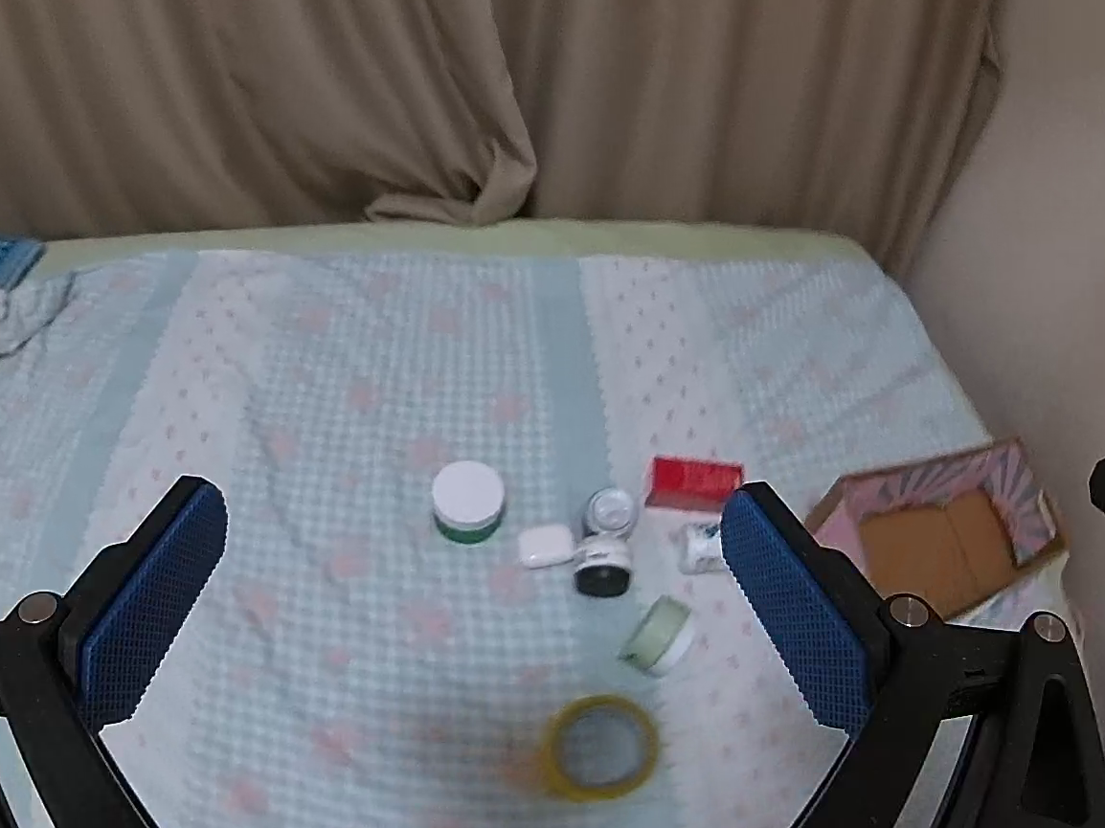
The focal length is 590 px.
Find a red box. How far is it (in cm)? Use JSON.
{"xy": [697, 481], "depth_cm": 57.6}
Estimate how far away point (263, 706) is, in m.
0.410
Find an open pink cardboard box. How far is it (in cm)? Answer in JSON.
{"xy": [946, 546], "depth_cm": 51.6}
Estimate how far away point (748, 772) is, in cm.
38.0
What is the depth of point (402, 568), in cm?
52.3
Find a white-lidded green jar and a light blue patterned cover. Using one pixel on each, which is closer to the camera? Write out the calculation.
White-lidded green jar: at (469, 503), depth: about 54.5 cm
Light blue patterned cover: at (324, 402), depth: about 65.7 cm
Comparison: 54.5 < 65.7
Closer to the camera: white-lidded green jar
